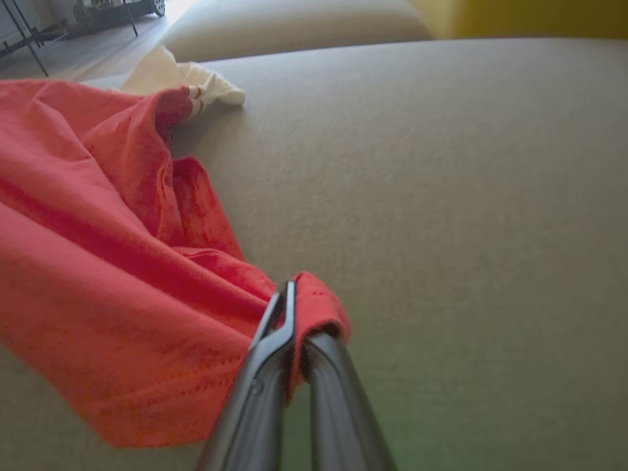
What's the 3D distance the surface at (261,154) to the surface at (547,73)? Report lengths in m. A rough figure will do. Roughly 0.25 metres
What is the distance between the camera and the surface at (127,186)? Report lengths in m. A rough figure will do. Roughly 0.18 metres
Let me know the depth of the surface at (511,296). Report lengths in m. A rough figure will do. Roughly 0.15 metres
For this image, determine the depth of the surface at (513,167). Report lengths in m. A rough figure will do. Roughly 0.20 metres
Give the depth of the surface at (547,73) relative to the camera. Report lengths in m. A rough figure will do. Roughly 0.27 metres
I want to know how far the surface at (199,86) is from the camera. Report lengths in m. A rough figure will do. Roughly 0.27 metres
